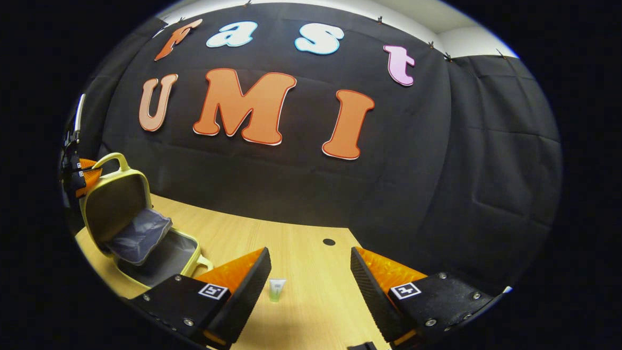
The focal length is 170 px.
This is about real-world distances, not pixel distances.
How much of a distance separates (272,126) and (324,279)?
594mm

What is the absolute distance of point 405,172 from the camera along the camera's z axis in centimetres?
68.8

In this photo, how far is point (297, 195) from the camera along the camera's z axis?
0.67 m

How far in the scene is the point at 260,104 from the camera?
20.88 inches

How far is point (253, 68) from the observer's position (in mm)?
482

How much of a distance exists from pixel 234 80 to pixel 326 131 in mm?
412

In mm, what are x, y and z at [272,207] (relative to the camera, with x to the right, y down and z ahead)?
(-158, 153, 680)

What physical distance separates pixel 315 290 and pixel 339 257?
20.2 centimetres

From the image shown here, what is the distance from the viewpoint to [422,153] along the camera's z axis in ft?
2.22

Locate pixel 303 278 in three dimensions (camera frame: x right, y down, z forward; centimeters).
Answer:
(-2.1, 34.4, 41.2)

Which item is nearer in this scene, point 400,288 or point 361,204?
point 400,288

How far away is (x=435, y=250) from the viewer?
580mm

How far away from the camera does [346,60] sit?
51.4cm

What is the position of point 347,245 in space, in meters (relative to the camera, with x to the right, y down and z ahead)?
(0.147, 0.326, 0.627)

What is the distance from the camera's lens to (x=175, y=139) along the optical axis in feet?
1.71

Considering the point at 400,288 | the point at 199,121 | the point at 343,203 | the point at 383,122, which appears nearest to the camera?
the point at 400,288

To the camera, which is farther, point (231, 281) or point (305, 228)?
point (305, 228)

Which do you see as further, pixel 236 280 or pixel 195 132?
pixel 195 132

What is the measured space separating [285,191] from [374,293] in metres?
0.60

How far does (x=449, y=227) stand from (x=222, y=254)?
92.6 cm

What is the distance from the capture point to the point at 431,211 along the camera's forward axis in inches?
27.32

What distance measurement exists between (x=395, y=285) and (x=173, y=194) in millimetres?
877

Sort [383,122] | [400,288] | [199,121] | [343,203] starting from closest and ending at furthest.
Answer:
[400,288]
[199,121]
[383,122]
[343,203]
